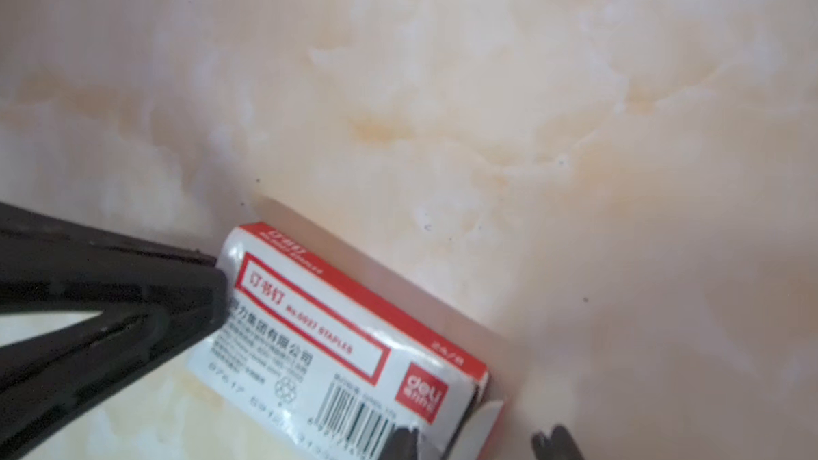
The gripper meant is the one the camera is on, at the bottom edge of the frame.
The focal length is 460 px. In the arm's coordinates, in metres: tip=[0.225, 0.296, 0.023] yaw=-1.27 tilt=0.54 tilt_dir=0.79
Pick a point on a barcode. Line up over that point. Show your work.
Barcode: at (351, 419)
Going straight down, the gripper lands at: (484, 429)
Error right in the image ≈ -0.030 m
Error up in the image ≈ 0.000 m
Image right, in the arm's axes = (cos(yaw), sin(yaw)) = (cos(-1.27), sin(-1.27)) = (0.296, -0.955)
Image up, in the arm's axes = (-sin(yaw), cos(yaw)) = (0.955, 0.296)
Move = error right × image right + error up × image up = -0.030 × (0.296, -0.955) + 0.000 × (0.955, 0.296) = (-0.009, 0.029) m
New position = tip + move = (0.225, 0.296) + (-0.009, 0.029) = (0.216, 0.325) m
Length of the move = √((-0.009)² + 0.029²) = 0.030 m
Lined up already (within 0.02 m)? 0.030 ≥ 0.02, so no
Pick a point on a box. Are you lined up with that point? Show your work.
Box: at (319, 356)
Going straight down, the gripper lands at: (484, 429)
Error right in the image ≈ -0.039 m
Error up in the image ≈ 0.014 m
Image right, in the arm's axes = (cos(yaw), sin(yaw)) = (cos(-1.27), sin(-1.27)) = (0.296, -0.955)
Image up, in the arm's axes = (-sin(yaw), cos(yaw)) = (0.955, 0.296)
Move = error right × image right + error up × image up = -0.039 × (0.296, -0.955) + 0.014 × (0.955, 0.296) = (0.002, 0.041) m
New position = tip + move = (0.225, 0.296) + (0.002, 0.041) = (0.227, 0.337) m
Length of the move = √(0.002² + 0.041²) = 0.041 m
Lined up (within 0.02 m)? 0.041 ≥ 0.02, so no
